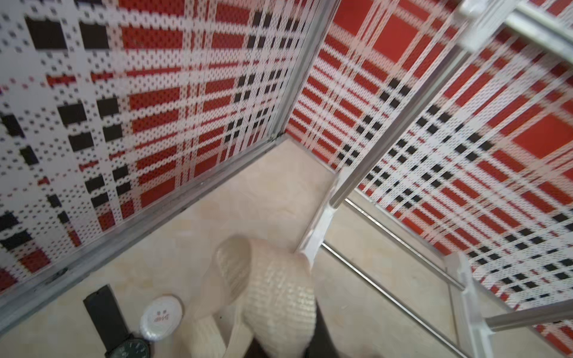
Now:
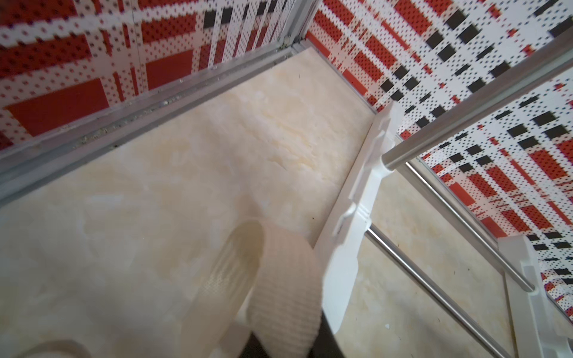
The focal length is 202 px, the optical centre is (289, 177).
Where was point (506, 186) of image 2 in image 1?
[438, 215]
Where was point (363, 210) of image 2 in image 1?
[317, 233]
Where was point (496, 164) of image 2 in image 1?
[425, 200]
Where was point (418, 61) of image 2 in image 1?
[355, 141]
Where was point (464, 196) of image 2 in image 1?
[415, 226]
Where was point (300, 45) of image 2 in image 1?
[281, 138]
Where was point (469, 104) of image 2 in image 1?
[356, 171]
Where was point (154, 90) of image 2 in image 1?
[196, 177]
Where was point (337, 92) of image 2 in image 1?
[306, 164]
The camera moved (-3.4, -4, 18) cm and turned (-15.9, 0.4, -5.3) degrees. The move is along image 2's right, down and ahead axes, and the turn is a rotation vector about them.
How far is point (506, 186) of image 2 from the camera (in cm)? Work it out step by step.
Match in image 1: (438, 215)
Lens distortion: small
Corrected for the turn = (438, 215) rotated by (15.9, -0.4, 5.3) degrees = (431, 172)
Shift in x = 431 - 506 = -75 px
Pixels from centre = 431 - 289 = 142 px
Depth = (focal length * move right - pixels from centre * move ahead) / shift = (202 * (-3.4) - 142 * 18) / (-75) = (-686.8 - 2556) / (-75) = -3242.8 / (-75) = 43.2 cm
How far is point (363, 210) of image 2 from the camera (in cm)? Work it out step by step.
Match in image 1: (317, 233)
Lens distortion: small
Corrected for the turn = (317, 233) rotated by (15.9, -0.4, 5.3) degrees = (312, 178)
Shift in x = 312 - 363 = -51 px
Pixels from centre = 312 - 289 = 23 px
Depth = (focal length * move right - pixels from centre * move ahead) / shift = (202 * (-3.4) - 23 * 18) / (-51) = (-686.8 - 414) / (-51) = -1100.8 / (-51) = 21.6 cm
